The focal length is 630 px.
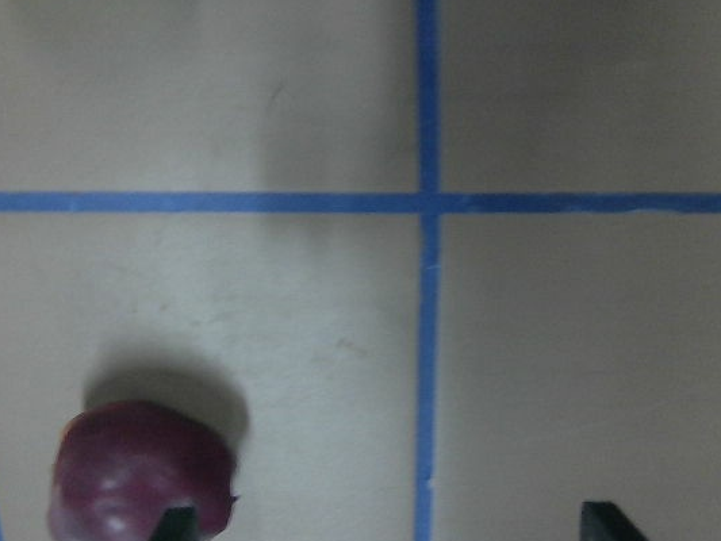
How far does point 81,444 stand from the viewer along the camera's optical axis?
0.898 ft

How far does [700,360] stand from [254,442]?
0.22 m

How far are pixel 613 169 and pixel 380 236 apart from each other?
10.4 centimetres

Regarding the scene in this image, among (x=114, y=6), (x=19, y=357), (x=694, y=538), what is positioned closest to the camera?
(x=114, y=6)

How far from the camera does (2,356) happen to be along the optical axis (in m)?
0.27

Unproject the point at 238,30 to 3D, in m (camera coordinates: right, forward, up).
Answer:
(-0.047, 0.243, 0.093)

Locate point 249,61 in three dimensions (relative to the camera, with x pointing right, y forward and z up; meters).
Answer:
(-0.044, 0.246, 0.082)

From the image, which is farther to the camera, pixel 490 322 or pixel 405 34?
pixel 490 322

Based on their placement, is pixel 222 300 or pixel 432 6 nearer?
pixel 432 6

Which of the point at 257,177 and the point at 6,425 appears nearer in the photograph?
the point at 257,177

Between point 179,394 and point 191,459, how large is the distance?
30mm

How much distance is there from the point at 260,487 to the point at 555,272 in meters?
0.18

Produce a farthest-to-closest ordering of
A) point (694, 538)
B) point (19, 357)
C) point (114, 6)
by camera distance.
point (694, 538) → point (19, 357) → point (114, 6)

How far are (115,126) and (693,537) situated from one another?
358 mm

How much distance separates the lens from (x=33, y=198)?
10.05 inches

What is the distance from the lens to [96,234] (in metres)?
0.26

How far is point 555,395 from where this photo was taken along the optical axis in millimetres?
306

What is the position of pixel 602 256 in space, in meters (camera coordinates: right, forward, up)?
(0.109, 0.286, 0.006)

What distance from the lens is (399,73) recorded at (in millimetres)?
253

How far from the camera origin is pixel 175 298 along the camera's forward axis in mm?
273

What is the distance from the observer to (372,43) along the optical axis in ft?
0.82

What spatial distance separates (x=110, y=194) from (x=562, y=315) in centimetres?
20.8

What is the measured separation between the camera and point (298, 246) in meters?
0.27
